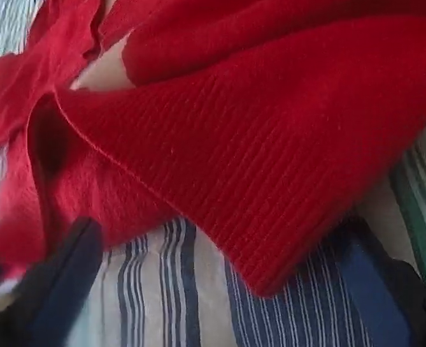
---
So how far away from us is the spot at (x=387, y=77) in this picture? From where the picture was taken, the spot at (x=387, y=77) is about 9.5 centimetres away.
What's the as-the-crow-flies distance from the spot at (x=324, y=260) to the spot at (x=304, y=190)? Going straight from the spot at (x=324, y=260) to the spot at (x=304, y=190) covers 2.4 centimetres.
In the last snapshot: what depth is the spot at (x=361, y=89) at Measured from the camera, the spot at (x=361, y=89) is 9.8 centimetres away.
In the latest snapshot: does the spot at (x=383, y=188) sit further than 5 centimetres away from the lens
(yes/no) Yes.
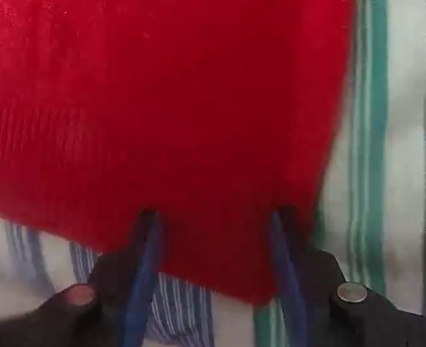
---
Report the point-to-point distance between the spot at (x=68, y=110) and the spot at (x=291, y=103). Measured in 3D, the distance from the spot at (x=68, y=110) to the spot at (x=291, y=103) is 8.1 centimetres.
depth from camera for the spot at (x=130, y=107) From the lens, the spot at (x=130, y=107) is about 12.9 centimetres away.
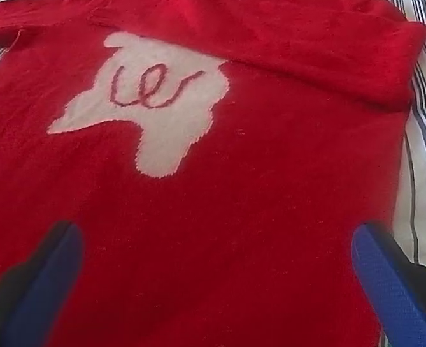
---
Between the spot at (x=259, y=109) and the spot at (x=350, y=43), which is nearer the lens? From the camera's viewpoint, the closer of the spot at (x=350, y=43) and the spot at (x=259, y=109) is the spot at (x=259, y=109).
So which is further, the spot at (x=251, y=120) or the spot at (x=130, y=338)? Between the spot at (x=251, y=120) and the spot at (x=130, y=338), the one lying at greater depth is the spot at (x=251, y=120).
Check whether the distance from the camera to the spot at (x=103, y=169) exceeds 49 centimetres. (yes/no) No.
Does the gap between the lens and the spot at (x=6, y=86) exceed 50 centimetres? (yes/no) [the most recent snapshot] No.
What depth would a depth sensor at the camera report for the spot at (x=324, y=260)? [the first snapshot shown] In camera coordinates, the spot at (x=324, y=260) has a depth of 11.0 centimetres.
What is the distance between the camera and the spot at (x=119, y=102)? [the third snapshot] From the lens, the spot at (x=119, y=102) is about 27.7 centimetres away.
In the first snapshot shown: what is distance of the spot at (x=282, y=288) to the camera The estimated depth of the spot at (x=282, y=288) from the camera is 11.4 centimetres.
